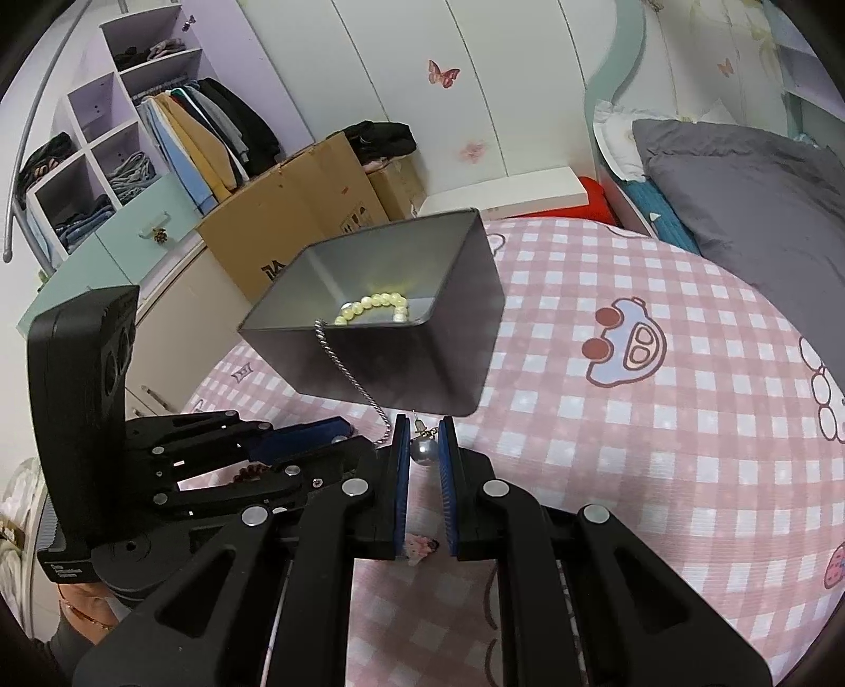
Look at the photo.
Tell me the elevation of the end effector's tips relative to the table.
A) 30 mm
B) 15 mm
A
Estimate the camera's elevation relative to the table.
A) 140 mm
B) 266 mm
A
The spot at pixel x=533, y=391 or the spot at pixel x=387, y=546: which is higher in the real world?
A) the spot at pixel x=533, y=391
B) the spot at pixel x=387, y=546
B
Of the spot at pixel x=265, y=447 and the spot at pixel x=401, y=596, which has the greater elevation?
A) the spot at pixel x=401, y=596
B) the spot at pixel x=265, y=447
B
